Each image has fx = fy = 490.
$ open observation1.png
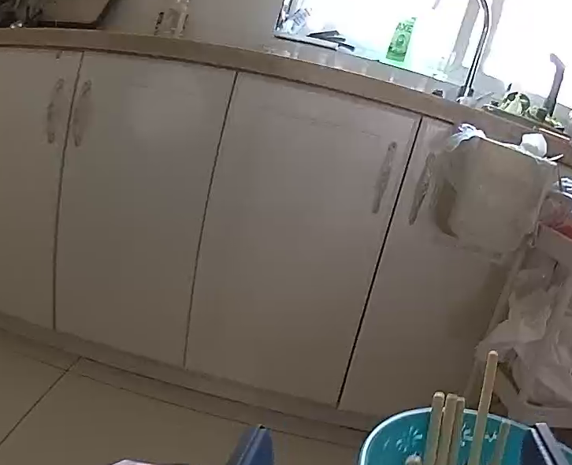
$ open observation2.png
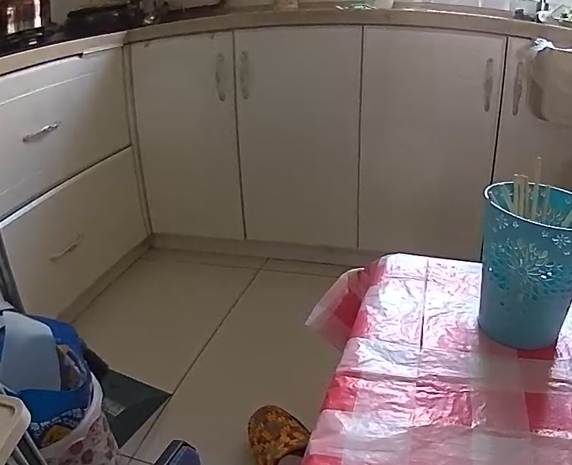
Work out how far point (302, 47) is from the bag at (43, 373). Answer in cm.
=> 100.8 cm
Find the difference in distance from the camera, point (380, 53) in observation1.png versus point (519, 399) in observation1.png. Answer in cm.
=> 70.0 cm
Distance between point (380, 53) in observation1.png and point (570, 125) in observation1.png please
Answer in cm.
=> 64.7 cm
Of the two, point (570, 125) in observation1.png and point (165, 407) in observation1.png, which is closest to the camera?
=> point (165, 407) in observation1.png
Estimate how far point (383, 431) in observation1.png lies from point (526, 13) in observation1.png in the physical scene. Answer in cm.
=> 160.2 cm
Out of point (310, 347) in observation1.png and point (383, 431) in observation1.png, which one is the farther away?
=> point (310, 347) in observation1.png
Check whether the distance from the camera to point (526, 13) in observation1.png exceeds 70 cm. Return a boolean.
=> true
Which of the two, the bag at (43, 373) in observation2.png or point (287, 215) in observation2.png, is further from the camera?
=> point (287, 215) in observation2.png
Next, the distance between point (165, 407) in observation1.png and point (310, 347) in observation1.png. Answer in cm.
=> 37.0 cm
